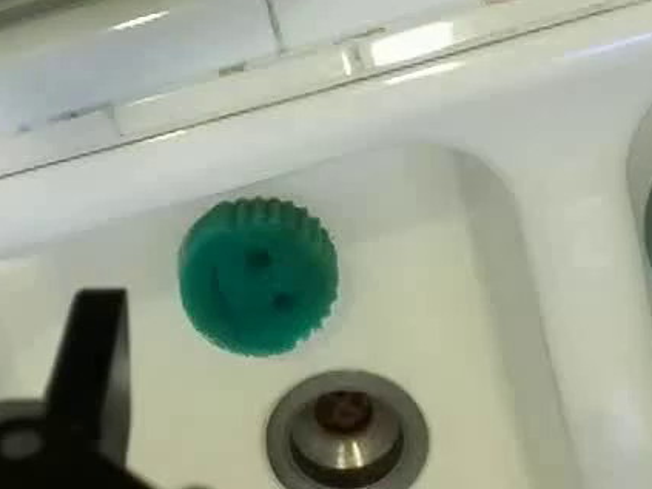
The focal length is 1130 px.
Input: Is the separation between the green scrubber located at (256, 281) and the camera under 100 cm?
Output: yep
Input: checking depth order, the point at (498, 434) or the point at (626, 412) nearer the camera? Tell me briefly.
Output: Pretty sure it's the point at (626, 412).
Input: 85 cm: is the point at (524, 93) farther than that from the camera?
Output: nope
Input: Would you say the point at (510, 16) lies more than 92 cm from where the camera is?
Output: nope
